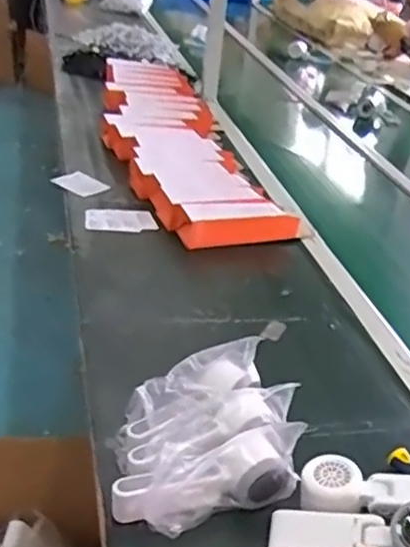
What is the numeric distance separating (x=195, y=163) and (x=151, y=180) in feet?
0.350

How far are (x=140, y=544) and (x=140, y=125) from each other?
102.9 cm

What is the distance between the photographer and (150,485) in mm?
583

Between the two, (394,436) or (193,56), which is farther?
(193,56)

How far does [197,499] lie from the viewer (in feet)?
1.953

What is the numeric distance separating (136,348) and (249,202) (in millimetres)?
385

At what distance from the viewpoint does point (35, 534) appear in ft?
2.839

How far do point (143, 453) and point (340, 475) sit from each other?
193 mm

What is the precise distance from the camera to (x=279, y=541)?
0.577 m

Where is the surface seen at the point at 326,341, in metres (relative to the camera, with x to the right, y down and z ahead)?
(0.172, 0.096, 0.911)

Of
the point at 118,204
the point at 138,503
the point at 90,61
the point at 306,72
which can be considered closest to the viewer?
the point at 138,503

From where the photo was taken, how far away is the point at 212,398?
2.204 ft

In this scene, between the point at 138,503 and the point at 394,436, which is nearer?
the point at 138,503

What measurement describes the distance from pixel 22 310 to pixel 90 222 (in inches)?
39.72

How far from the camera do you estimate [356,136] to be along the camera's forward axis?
6.950 ft

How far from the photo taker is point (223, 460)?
1.992ft

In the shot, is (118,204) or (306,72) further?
(306,72)

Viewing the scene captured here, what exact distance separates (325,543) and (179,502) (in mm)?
139

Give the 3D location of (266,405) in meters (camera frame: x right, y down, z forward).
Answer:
(0.064, 0.138, 0.673)

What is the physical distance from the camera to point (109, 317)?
0.884 m

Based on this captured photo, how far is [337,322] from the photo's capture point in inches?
37.36

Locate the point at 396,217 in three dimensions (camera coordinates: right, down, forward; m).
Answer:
(0.624, -0.181, 2.110)

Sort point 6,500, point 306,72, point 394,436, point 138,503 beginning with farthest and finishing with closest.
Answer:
point 306,72
point 6,500
point 394,436
point 138,503
